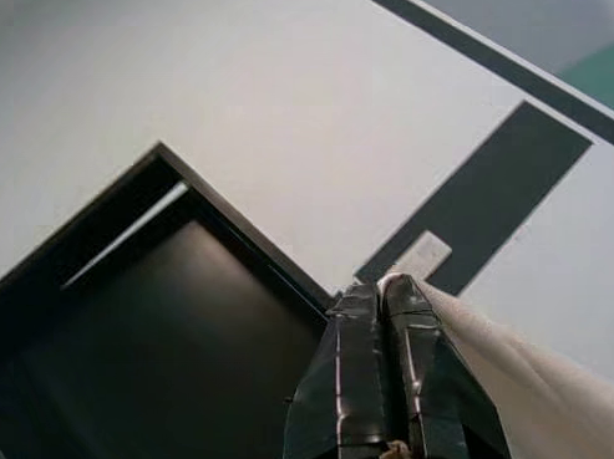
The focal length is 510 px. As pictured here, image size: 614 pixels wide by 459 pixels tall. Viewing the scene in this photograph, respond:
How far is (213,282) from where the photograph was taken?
1.300 metres

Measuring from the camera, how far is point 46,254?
4.703ft

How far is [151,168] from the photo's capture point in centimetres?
145.4

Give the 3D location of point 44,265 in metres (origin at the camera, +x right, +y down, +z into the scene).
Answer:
(-0.727, 0.100, 1.421)

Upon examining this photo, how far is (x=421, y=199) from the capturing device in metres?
1.228

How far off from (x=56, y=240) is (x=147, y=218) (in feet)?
0.883

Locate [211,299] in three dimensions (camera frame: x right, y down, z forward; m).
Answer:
(-0.243, 0.176, 1.287)

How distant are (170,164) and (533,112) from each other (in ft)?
3.250

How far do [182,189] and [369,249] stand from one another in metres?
0.567

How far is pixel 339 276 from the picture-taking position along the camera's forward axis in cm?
120.4

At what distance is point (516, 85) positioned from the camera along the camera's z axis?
4.236ft

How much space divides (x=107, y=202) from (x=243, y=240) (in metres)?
0.431

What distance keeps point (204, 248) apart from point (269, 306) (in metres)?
0.244

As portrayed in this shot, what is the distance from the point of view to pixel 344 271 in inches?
47.47

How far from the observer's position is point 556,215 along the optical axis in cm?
113.8

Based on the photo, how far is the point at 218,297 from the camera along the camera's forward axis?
128.4cm

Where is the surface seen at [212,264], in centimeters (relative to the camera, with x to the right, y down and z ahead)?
(-24.6, 8.9, 132.0)
